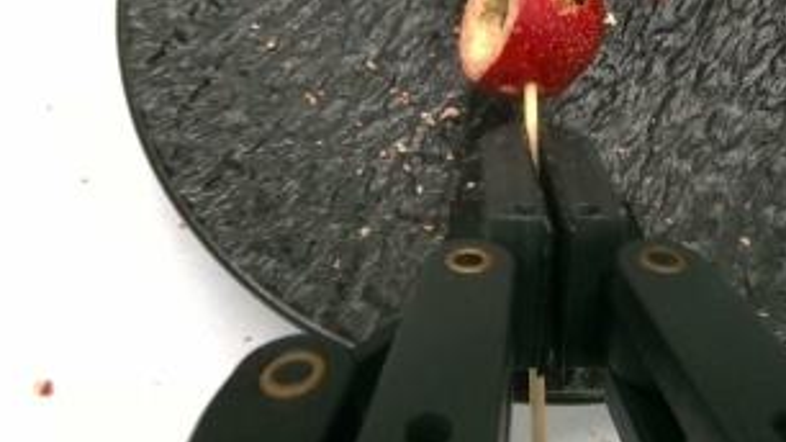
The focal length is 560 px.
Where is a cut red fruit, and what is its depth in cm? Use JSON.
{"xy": [532, 11], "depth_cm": 9.5}
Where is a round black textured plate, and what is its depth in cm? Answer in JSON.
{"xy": [756, 104], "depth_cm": 14.3}
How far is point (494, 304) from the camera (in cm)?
6.3
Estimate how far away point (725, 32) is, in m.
0.152
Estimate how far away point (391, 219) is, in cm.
12.5
